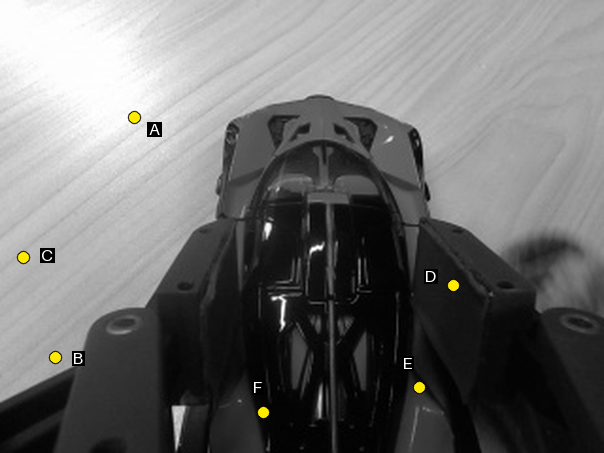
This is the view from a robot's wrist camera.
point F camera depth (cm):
8.1
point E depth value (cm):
8.4
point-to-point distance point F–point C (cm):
10.9
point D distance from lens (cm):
7.7
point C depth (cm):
13.8
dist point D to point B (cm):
11.7
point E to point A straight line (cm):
15.3
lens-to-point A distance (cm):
17.3
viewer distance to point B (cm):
12.2
